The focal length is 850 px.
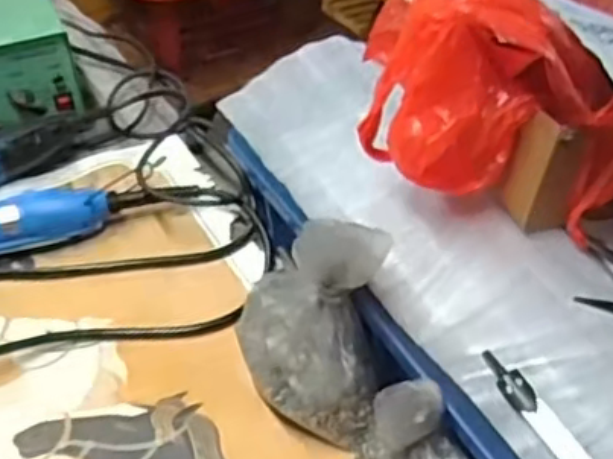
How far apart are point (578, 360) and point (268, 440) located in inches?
7.44

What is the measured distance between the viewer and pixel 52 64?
2.359 feet

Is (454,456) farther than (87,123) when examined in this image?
No

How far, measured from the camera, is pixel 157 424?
1.691 feet

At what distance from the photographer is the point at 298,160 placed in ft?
1.901

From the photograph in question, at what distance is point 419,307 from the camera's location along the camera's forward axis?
1.557 ft

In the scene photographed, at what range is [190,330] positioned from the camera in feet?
1.879

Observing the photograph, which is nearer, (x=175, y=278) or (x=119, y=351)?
(x=119, y=351)

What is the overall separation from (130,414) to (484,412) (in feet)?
0.717

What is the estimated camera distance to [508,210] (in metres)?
0.495

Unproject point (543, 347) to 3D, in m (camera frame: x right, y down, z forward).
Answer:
(0.122, 0.061, 0.430)

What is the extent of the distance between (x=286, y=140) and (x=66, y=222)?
0.174m

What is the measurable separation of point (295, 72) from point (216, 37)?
441 mm

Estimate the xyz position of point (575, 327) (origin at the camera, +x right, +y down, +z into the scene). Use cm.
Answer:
(13.8, 5.0, 42.7)

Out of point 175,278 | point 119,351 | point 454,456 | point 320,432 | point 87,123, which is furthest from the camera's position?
point 87,123

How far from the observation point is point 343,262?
460 mm

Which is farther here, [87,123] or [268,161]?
[87,123]

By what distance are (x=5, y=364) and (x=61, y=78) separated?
0.899ft

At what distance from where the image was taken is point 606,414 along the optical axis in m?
0.403

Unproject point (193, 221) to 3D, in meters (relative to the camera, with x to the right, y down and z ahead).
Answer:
(-0.086, -0.007, 0.661)

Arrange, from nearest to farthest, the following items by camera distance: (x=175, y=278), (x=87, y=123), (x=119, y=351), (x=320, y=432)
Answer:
(x=320, y=432) → (x=119, y=351) → (x=175, y=278) → (x=87, y=123)

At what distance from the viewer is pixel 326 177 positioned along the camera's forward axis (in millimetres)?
562

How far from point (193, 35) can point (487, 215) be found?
2.052 ft
